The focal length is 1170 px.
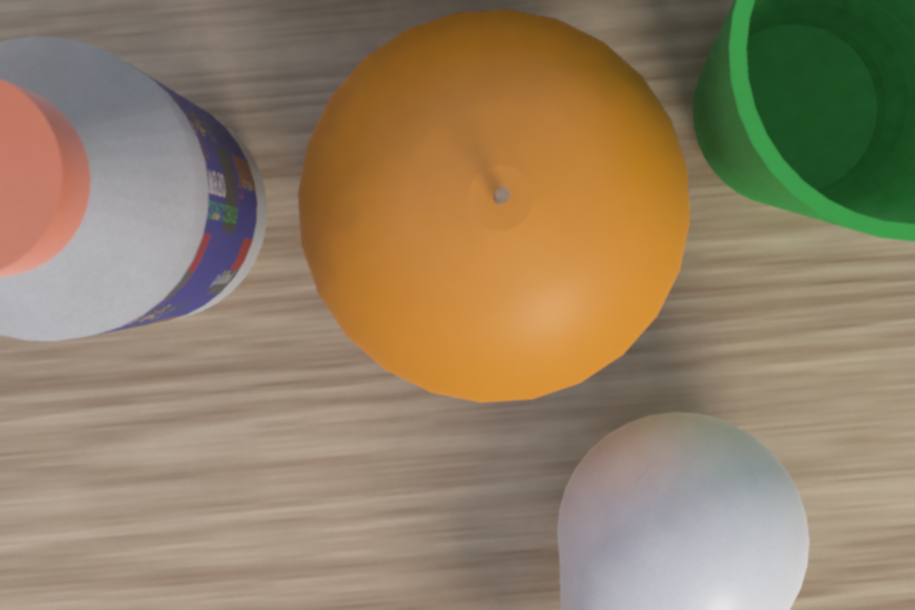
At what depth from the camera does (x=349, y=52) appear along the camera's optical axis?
281mm

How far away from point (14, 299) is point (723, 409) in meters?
0.167

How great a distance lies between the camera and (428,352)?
22.2cm

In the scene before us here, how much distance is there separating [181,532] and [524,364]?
11.1 centimetres

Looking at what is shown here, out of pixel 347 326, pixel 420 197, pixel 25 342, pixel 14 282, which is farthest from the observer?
pixel 25 342

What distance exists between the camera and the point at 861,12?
0.859 ft

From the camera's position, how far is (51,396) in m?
0.284

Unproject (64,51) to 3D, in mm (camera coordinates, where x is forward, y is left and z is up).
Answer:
(198, 66, 43)

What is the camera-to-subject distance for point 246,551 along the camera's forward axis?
286 mm

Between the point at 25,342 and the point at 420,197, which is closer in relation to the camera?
the point at 420,197

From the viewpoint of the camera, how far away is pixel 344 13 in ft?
0.922

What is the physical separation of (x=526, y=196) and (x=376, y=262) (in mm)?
30

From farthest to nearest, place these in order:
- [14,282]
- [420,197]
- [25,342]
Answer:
[25,342] > [420,197] > [14,282]

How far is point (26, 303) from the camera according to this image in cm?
19.3

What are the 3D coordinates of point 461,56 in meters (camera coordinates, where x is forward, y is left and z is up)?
(0.216, -0.001, 0.046)

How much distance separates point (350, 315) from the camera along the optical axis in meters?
0.229

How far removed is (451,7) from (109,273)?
123 millimetres

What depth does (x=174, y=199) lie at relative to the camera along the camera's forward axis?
0.656 feet

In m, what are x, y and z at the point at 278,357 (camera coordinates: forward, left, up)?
(0.284, 0.043, -0.013)

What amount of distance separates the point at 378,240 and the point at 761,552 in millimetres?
98

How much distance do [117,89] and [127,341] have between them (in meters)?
0.101

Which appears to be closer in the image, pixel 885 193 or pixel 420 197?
pixel 420 197

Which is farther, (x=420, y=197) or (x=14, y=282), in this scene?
(x=420, y=197)
